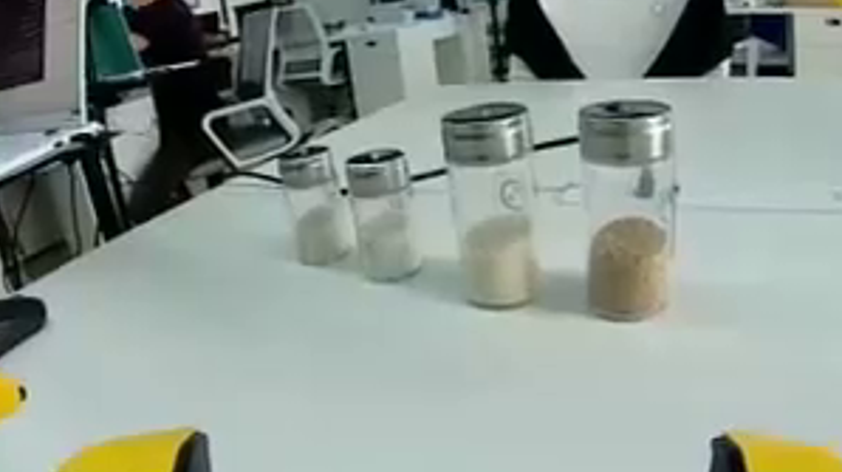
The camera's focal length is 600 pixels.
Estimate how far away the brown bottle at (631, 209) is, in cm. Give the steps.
Physical span ≈ 5.0 cm
Endpoints: (588, 212), (673, 207)
Span in pixels = √((673 − 588)² + (212 − 207)²) = 85 px
Depth = focal length × physical span ÷ span in pixels = 600 × 5.0 ÷ 85 = 35.3 cm
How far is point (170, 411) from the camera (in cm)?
30.5
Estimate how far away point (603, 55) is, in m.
1.188
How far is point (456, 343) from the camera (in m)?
0.353
